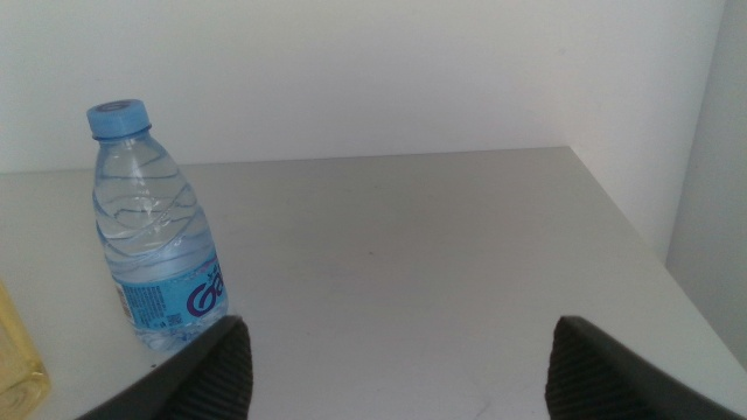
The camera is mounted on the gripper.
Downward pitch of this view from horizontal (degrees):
29
